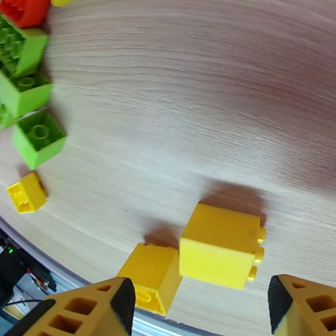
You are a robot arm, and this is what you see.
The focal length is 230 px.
### What is the separation between the fingertips and the yellow block @ (221, 245)?
0.026 metres

